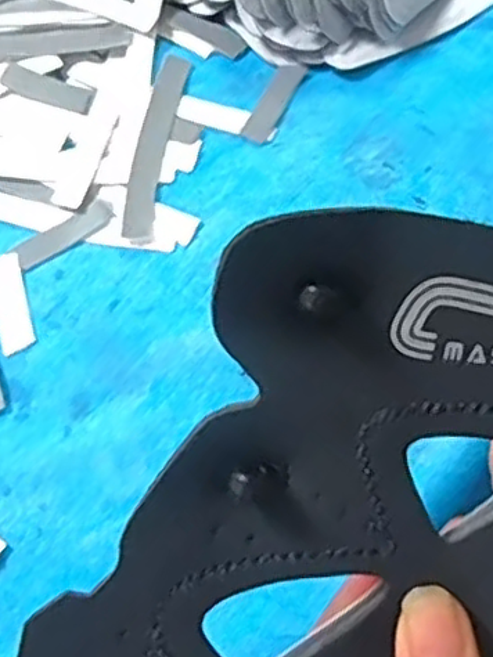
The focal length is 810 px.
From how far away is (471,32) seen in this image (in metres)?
0.398

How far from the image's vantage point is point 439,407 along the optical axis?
167 mm

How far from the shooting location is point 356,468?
172 mm

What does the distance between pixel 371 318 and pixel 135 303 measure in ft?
0.623

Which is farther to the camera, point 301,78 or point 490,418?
point 301,78

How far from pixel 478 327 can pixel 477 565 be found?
5.6 cm

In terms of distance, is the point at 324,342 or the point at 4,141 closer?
the point at 324,342

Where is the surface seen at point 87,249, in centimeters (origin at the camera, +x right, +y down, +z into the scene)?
(-6.8, -3.4, 34.6)

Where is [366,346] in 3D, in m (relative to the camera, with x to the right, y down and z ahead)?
(0.024, 0.004, 0.161)

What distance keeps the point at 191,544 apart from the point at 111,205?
0.698ft

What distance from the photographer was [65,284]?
13.40 inches

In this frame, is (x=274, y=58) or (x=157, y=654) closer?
(x=157, y=654)

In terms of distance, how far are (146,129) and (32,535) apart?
0.612 ft

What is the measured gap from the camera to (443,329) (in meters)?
0.163

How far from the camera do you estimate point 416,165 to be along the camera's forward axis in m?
0.357

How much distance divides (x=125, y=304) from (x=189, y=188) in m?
0.062

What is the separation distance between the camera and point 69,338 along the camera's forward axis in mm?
330

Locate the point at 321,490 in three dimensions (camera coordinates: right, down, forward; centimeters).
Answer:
(1.6, 3.4, 17.3)

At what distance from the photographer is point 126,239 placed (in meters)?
0.346

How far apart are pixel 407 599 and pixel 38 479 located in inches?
6.55

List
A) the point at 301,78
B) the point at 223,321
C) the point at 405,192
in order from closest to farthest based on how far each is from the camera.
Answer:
the point at 223,321 < the point at 405,192 < the point at 301,78

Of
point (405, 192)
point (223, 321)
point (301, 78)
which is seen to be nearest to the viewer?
point (223, 321)

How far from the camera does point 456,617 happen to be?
0.593 ft
